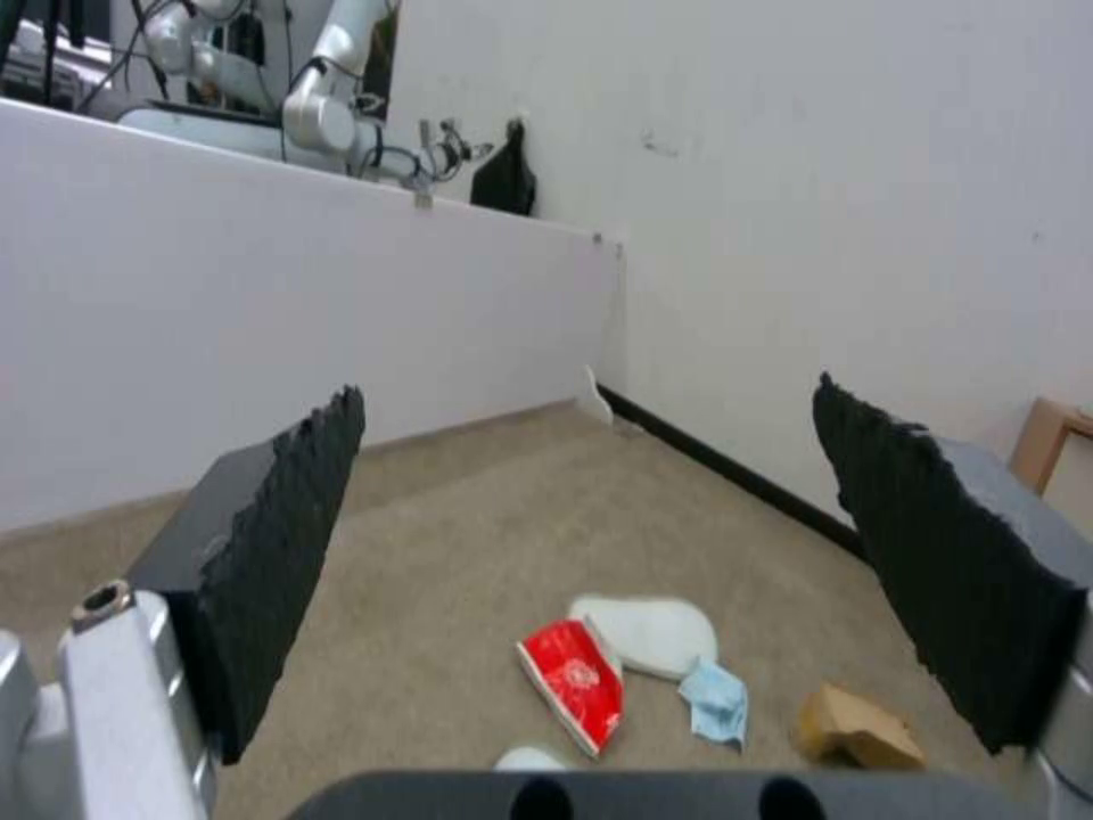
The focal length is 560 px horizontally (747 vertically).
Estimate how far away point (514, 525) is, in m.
1.100
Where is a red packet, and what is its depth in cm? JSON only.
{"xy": [574, 681], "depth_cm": 75.2}
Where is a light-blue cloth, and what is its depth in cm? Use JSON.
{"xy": [717, 702], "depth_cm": 80.7}
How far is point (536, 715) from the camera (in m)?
0.733
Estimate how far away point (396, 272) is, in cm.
108.0
